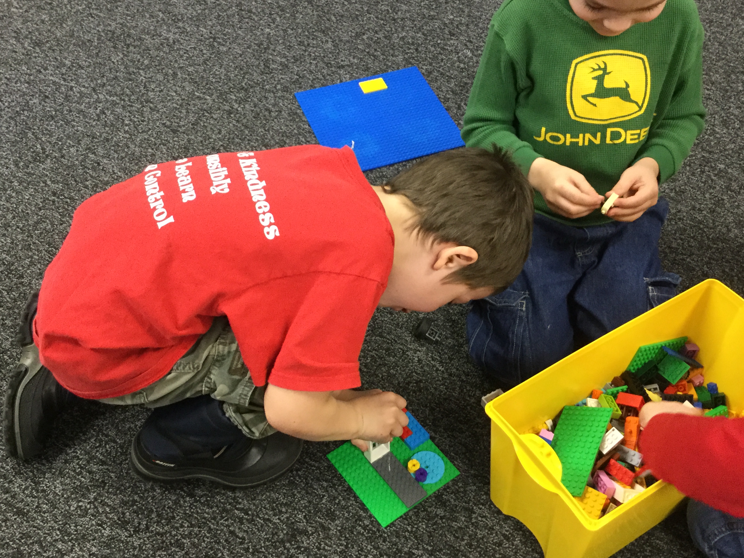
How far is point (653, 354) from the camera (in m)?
0.960
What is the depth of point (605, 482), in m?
0.837
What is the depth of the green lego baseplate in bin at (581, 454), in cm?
85.2
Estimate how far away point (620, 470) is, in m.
0.842
